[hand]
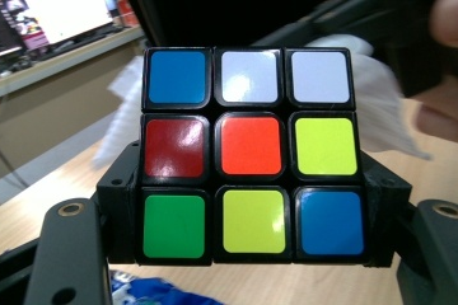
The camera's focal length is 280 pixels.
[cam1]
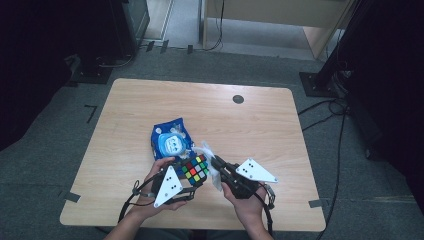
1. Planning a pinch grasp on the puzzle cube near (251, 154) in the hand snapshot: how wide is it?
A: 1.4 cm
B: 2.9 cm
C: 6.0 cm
C
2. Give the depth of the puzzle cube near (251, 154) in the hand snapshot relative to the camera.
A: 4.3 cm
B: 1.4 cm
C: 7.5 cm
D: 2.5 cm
C
